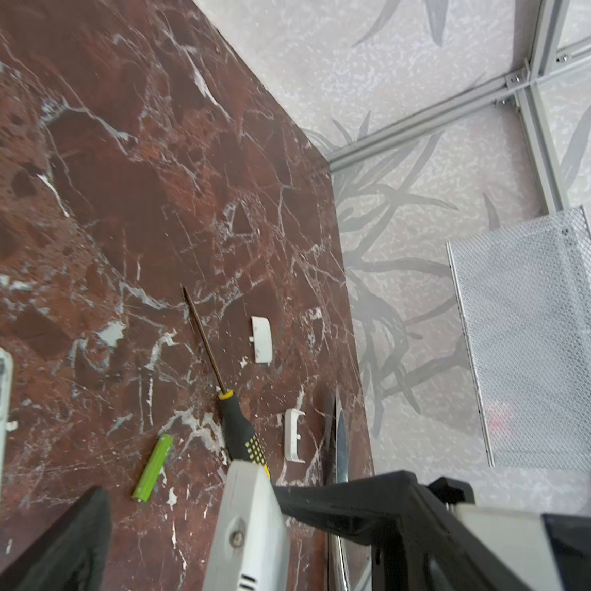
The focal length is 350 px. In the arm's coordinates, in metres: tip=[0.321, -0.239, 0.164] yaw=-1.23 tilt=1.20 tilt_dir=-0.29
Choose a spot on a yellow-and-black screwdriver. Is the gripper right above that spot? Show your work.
Yellow-and-black screwdriver: pixel (237, 424)
Going straight down, the gripper lands at: (7, 490)
Error right in the picture ≈ 0.176 m
Error up in the picture ≈ 0.039 m
Picture right, in the arm's axes = (cos(yaw), sin(yaw)) = (cos(-1.23), sin(-1.23)) = (0.334, -0.942)
Picture up, in the arm's axes = (-sin(yaw), cos(yaw)) = (0.942, 0.334)
Move = error right × picture right + error up × picture up = 0.176 × (0.334, -0.942) + 0.039 × (0.942, 0.334) = (0.096, -0.153) m
New position = tip + move = (0.321, -0.239) + (0.096, -0.153) = (0.417, -0.392) m
Length of the move = √(0.096² + (-0.153)²) = 0.181 m
Lined up (within 0.02 m)? 0.181 ≥ 0.02, so no
